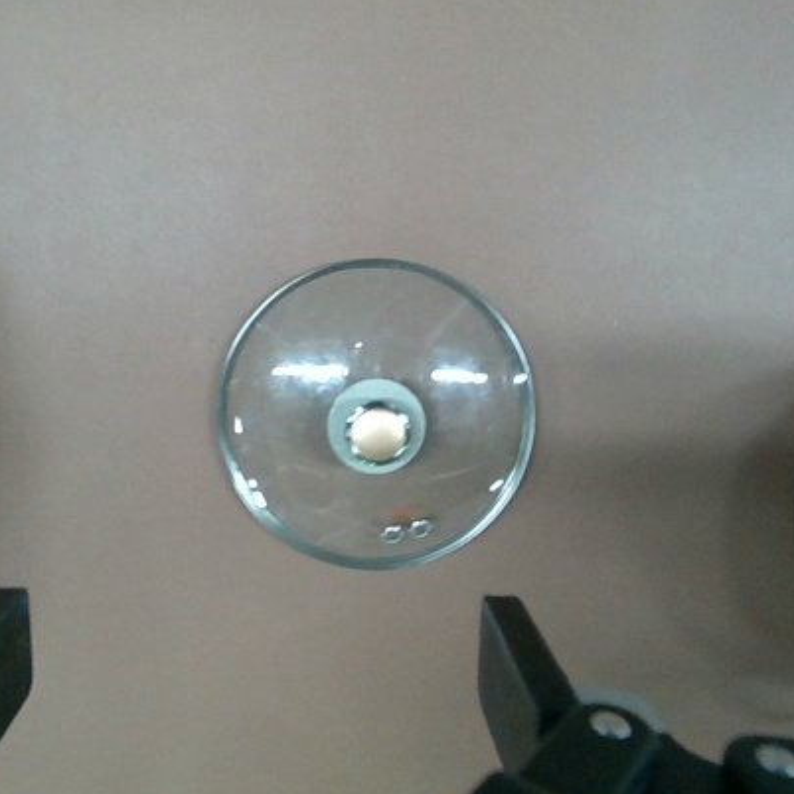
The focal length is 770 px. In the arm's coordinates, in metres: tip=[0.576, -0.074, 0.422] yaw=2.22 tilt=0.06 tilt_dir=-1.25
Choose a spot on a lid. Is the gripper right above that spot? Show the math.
Lid: at (380, 388)
Going straight down, the gripper lands at: (323, 391)
Error right in the image ≈ 0.042 m
Error up in the image ≈ 0.006 m
Image right, in the arm's axes = (cos(yaw), sin(yaw)) = (cos(2.22), sin(2.22)) = (-0.605, 0.797)
Image up, in the arm's axes = (-sin(yaw), cos(yaw)) = (-0.797, -0.605)
Move = error right * image right + error up * image up = 0.042 * (-0.605, 0.797) + 0.006 * (-0.797, -0.605) = (-0.030, 0.030) m
Goal = tip + move = (0.576, -0.074) + (-0.030, 0.030) = (0.546, -0.044) m
Length of the move = sqrt((-0.030)^2 + 0.030^2) = 0.042 m
Lined up (within 0.02 m)? 0.042 >= 0.02, so no
